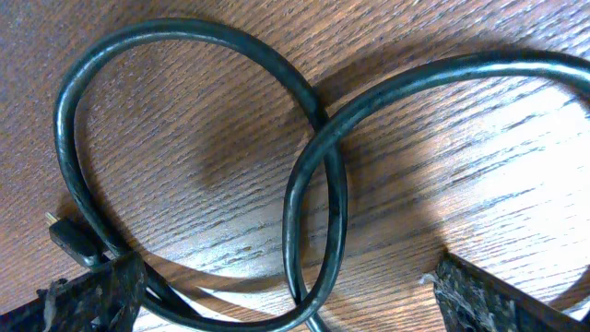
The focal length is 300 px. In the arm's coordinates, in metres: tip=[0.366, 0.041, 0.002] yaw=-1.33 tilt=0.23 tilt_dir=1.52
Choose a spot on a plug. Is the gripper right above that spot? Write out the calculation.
Plug: at (72, 238)
Going straight down, the gripper lands at: (297, 257)
Gap right in the image ≈ -0.095 m
Gap up in the image ≈ -0.006 m (as if seen from straight overhead; perspective puts the point's pixel above the landing spot)
Image right, in the arm's axes = (cos(yaw), sin(yaw)) = (cos(-1.33), sin(-1.33)) = (0.238, -0.971)
Image up, in the arm's axes = (-sin(yaw), cos(yaw)) = (0.971, 0.238)
Move = gap right * image right + gap up * image up = -0.095 * (0.238, -0.971) + (-0.006) * (0.971, 0.238) = (-0.028, 0.091) m
Goal = tip + move = (0.366, 0.041) + (-0.028, 0.091) = (0.338, 0.132) m
Length of the move = sqrt((-0.028)^2 + 0.091^2) = 0.095 m
Lined up (within 0.02 m)? 0.095 >= 0.02, so no
